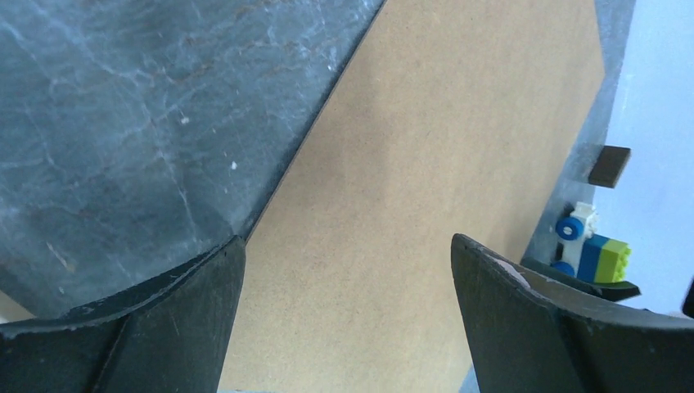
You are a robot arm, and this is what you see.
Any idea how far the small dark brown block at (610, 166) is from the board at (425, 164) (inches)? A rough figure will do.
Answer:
~15 in.
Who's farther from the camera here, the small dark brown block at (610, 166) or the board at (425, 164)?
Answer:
The small dark brown block.
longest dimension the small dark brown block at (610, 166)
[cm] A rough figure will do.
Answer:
~6 cm.
